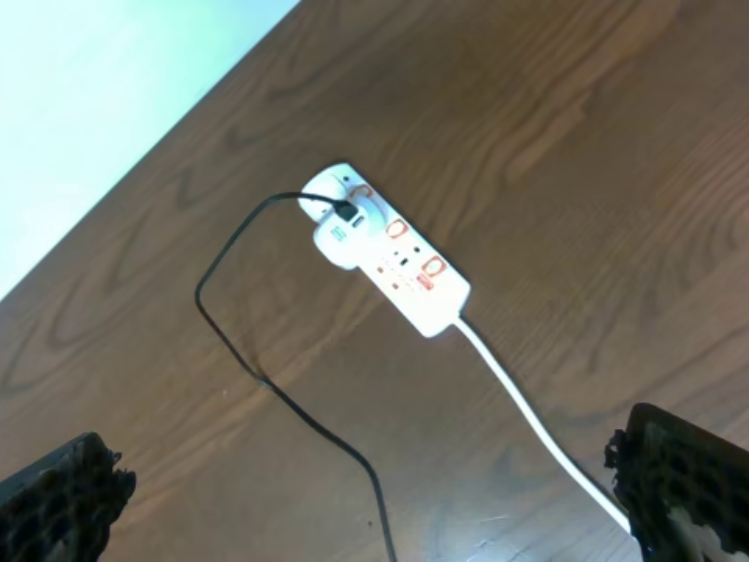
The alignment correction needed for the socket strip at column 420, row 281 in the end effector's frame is 3 in right and 5 in down.
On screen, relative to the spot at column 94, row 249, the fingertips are lower.
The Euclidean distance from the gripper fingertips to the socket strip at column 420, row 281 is 16 in.
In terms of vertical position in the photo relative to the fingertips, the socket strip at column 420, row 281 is further up.
